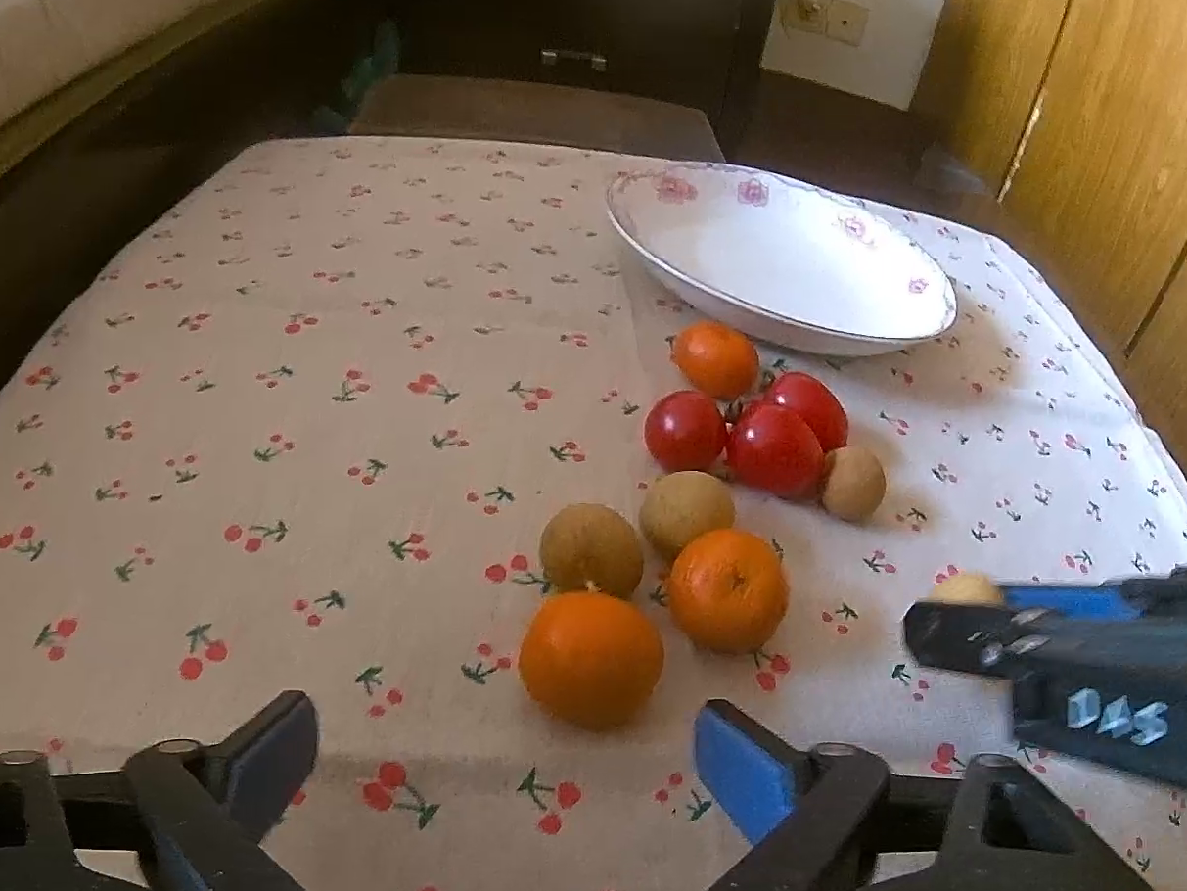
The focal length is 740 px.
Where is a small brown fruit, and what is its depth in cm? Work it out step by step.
Position in the image: (590, 544)
Endpoints: (540, 542), (642, 555)
Apparent size = sqrt((642 - 540)^2 + (555 - 542)^2) = 103 px
Actual size ≈ 2.9 cm
Depth = focal length * actual size / apparent size = 740 * 2.9 / 103 = 20.8 cm
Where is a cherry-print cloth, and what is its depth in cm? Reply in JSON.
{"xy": [296, 447], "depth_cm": 24.0}
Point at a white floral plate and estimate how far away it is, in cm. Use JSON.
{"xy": [786, 261], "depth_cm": 35.8}
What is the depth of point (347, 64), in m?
0.735
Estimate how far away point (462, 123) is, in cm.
46.7
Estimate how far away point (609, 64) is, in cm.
89.6
